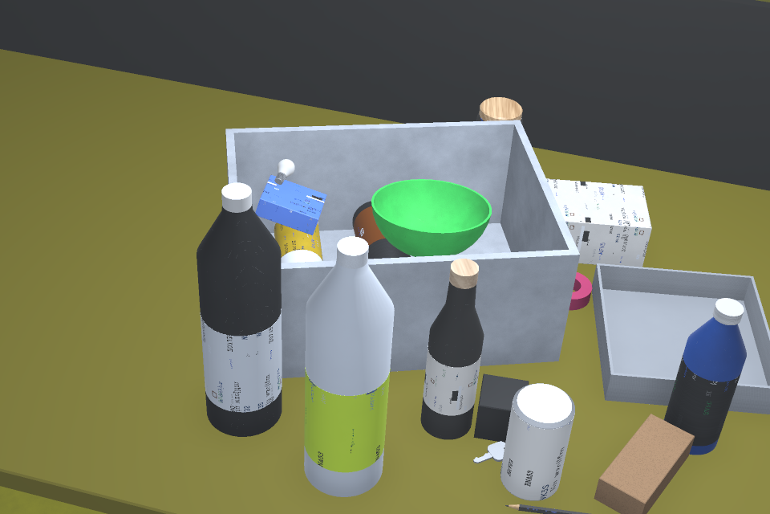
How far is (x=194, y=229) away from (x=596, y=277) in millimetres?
563

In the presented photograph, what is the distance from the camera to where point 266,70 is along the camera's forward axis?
1907mm

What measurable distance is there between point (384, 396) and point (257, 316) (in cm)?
15.8

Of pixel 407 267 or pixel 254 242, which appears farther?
pixel 407 267

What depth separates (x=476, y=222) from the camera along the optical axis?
1.465 m

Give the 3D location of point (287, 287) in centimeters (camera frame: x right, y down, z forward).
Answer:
(-11.1, 3.5, 127.9)

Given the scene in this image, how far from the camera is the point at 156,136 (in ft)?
5.823

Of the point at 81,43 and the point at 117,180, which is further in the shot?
the point at 81,43

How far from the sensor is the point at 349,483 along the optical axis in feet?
3.980

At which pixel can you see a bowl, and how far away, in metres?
(430, 214), 1.503 metres

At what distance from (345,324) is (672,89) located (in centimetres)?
87.5

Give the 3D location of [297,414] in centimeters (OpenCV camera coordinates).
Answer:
(-10.3, 18.5, 131.9)

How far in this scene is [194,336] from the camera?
141.6 cm

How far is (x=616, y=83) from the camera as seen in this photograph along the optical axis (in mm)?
1753

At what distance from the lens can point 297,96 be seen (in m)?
1.923

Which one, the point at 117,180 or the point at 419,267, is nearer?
the point at 419,267

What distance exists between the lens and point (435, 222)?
150.0 centimetres

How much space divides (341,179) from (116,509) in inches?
21.81

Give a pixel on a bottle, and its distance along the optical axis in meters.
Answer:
(708, 377), 1.228 meters
